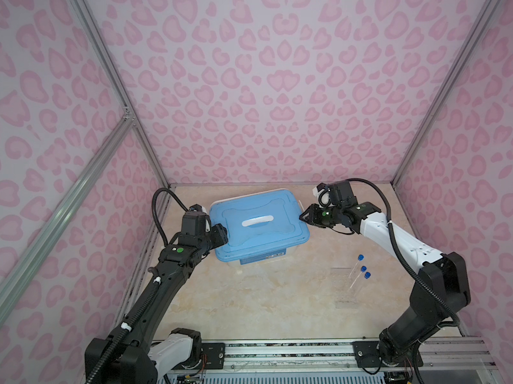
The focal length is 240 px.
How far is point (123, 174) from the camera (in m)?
0.94
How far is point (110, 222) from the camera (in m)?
0.86
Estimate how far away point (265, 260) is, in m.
0.95
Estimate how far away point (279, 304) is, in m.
0.85
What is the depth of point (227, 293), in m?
0.88
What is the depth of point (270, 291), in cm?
88.5
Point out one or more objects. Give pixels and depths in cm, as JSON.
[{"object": "clear test tube rack", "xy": [351, 299], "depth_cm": 85.8}, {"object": "clear plastic pipette", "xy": [257, 275], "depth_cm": 92.3}, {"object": "diagonal aluminium frame bar", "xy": [94, 166], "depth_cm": 73.7}]
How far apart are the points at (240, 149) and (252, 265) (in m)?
0.53
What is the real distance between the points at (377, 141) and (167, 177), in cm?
103.7
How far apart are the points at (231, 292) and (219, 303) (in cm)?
5.6
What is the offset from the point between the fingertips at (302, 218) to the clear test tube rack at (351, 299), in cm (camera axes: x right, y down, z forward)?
17.4, 29.1, -0.8
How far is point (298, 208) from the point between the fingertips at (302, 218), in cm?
6.5
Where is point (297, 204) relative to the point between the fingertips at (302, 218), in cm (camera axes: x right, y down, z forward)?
-1.3, -5.0, 5.6
